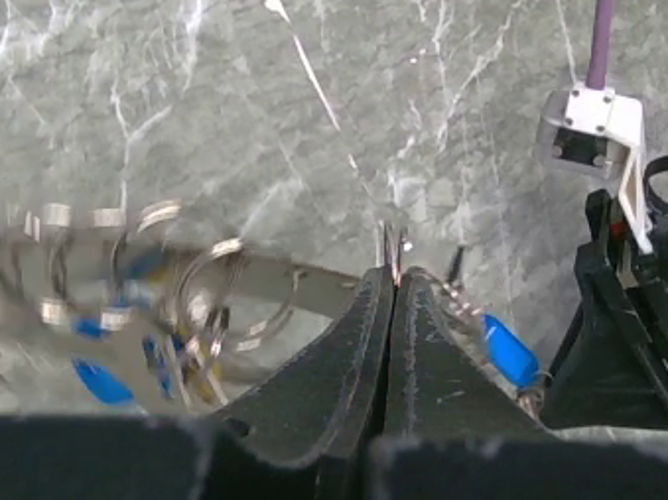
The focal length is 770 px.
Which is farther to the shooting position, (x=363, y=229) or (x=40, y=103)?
(x=363, y=229)

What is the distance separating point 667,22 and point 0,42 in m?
0.462

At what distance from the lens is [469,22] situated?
0.495 metres

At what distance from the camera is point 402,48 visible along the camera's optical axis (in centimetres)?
47.0

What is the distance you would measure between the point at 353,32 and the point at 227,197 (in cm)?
13.5

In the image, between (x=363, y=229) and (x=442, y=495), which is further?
(x=363, y=229)

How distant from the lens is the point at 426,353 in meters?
0.102

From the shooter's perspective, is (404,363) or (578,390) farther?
(578,390)

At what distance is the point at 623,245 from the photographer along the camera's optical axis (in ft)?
1.094

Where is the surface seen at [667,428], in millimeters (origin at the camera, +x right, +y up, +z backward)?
(164, -88, -369)

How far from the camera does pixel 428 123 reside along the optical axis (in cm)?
46.0

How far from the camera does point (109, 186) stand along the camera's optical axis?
38.6 cm

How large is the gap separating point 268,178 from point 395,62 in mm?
116

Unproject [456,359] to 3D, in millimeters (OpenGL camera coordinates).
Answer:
(16, -14, -99)

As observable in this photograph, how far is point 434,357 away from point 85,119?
33.0 cm

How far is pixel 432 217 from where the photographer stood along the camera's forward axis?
1.453ft

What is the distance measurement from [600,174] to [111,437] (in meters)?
0.325

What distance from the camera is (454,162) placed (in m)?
0.459

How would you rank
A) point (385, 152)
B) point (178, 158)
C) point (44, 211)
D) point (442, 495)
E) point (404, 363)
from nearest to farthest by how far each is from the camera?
point (442, 495) < point (404, 363) < point (44, 211) < point (178, 158) < point (385, 152)

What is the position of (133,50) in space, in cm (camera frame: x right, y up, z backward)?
(-10.4, 10.4, -40.9)

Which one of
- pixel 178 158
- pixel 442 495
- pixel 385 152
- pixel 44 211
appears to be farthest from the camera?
pixel 385 152

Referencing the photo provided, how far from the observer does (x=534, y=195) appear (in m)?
0.473

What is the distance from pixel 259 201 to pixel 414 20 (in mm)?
165
